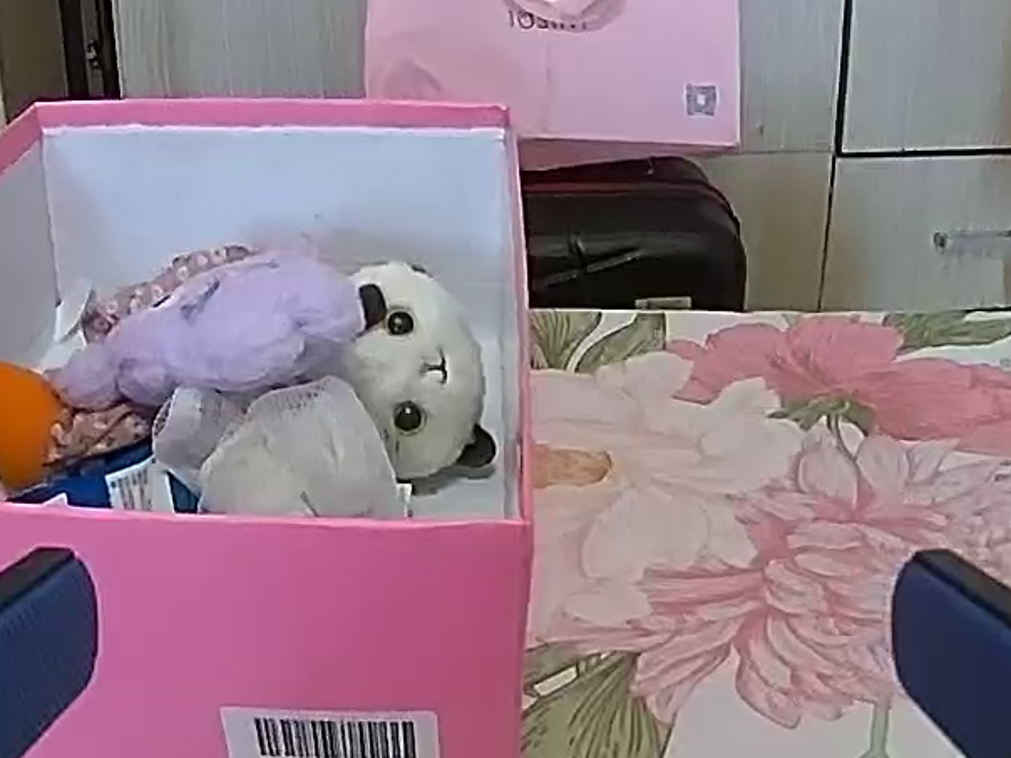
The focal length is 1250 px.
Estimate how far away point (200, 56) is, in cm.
114.4
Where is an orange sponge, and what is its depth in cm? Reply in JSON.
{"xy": [15, 404], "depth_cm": 41.0}
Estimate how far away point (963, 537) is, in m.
0.419
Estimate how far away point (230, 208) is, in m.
0.518
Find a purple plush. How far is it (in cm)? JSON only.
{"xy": [266, 320], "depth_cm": 35.7}
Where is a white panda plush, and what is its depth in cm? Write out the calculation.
Pixel: (415, 365)
Edges: (395, 262), (431, 478)
Apparent size = √((431 - 395)² + (478 - 262)²) = 219 px
Physical size ≈ 7.5 cm
Depth = focal length × physical size / apparent size = 1250 × 7.5 / 219 = 42.8 cm
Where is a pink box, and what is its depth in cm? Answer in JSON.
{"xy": [220, 614], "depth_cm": 25.6}
